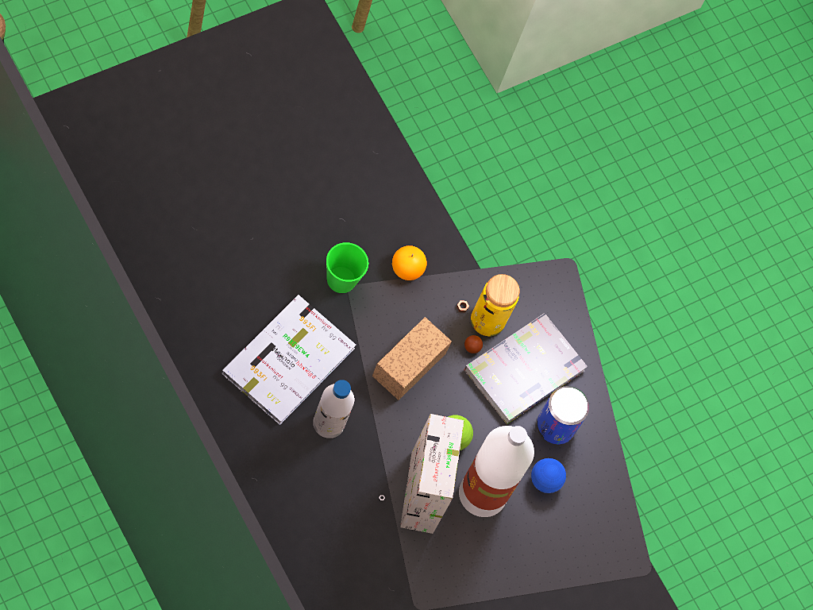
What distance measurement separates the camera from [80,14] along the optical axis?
17.417ft

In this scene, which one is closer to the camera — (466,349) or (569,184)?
(466,349)

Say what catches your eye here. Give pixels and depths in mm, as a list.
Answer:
- book [288,359]: 4345 mm
- jar [495,305]: 4320 mm

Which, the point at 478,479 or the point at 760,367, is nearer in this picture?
the point at 478,479

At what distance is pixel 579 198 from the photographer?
17.488 ft

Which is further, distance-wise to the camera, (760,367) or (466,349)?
(760,367)

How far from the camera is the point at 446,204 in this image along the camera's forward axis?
17.294 ft

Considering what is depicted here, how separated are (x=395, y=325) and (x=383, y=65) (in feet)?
3.657

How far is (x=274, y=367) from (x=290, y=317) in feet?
0.337

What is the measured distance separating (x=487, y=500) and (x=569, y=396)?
246mm

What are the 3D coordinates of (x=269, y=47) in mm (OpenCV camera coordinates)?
(-261, -491, 4610)

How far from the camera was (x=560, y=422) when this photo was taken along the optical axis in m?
4.287

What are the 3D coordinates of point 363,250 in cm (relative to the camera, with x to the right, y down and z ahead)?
(-7.9, -9.9, 438.4)

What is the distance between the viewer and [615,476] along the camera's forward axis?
4378 mm

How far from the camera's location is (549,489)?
4.303 metres

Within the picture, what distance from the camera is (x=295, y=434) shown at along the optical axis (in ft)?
14.142

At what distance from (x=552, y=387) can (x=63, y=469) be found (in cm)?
109.7

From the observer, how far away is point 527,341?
4.430m
